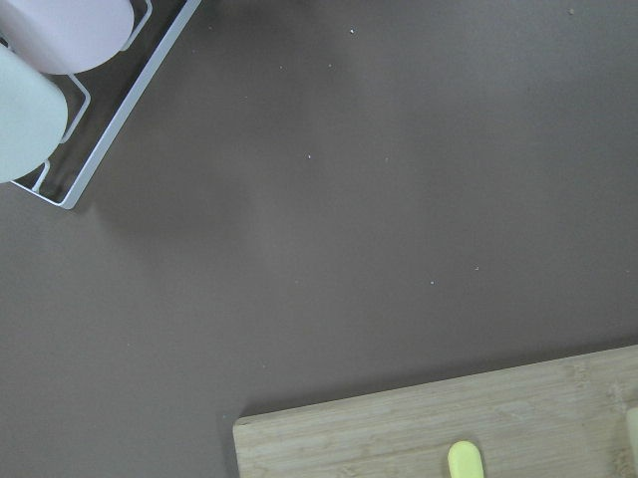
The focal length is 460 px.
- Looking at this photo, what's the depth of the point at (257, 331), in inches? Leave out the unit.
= 13.6
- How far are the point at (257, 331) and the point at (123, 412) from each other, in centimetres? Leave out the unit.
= 11.3
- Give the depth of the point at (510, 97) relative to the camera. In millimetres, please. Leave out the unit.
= 375
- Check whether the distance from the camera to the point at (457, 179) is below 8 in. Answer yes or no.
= no
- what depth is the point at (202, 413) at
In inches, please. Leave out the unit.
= 13.3
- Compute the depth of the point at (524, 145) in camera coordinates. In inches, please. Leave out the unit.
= 14.6
